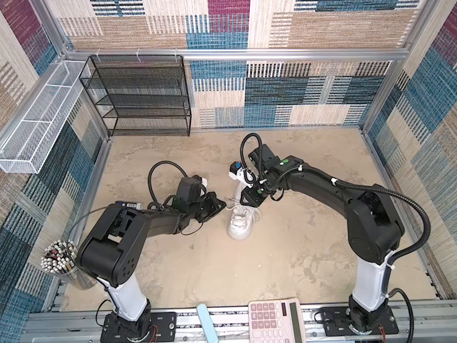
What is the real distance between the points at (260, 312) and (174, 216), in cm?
37.3
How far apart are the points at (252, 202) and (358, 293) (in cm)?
34.2
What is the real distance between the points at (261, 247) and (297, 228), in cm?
14.3
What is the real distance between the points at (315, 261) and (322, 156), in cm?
44.6
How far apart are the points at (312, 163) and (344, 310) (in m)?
0.530
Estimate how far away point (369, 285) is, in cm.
59.6
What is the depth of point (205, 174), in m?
1.080
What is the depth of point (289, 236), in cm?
92.2
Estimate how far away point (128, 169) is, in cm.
110.6
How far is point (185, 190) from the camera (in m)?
0.762
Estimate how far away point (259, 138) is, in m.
0.769
